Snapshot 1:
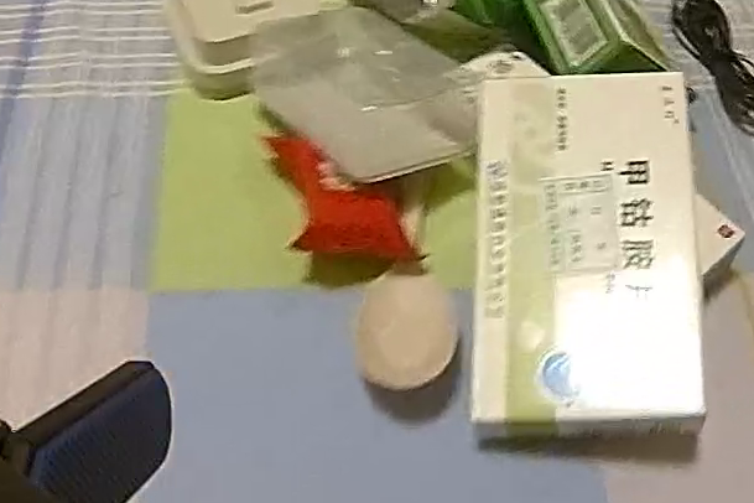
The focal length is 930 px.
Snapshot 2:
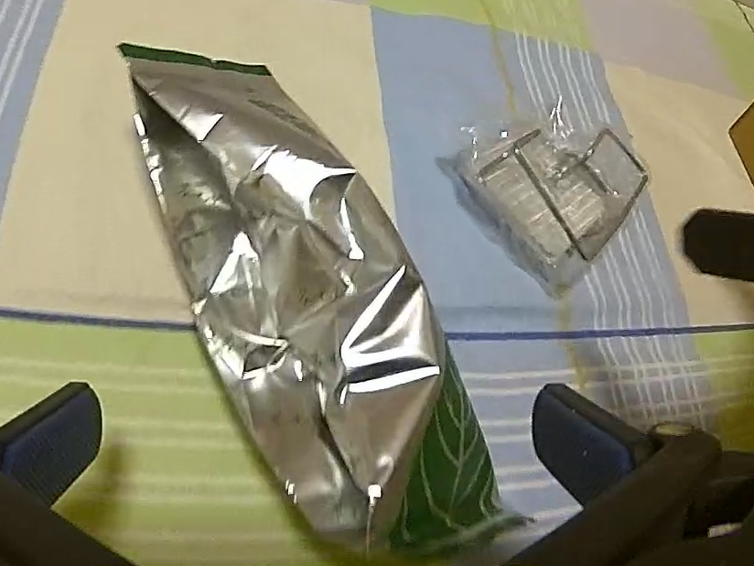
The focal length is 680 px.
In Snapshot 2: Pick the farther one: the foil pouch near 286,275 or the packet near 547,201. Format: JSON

{"result": "packet"}

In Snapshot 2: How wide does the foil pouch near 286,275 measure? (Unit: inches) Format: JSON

{"result_in": 2.7}

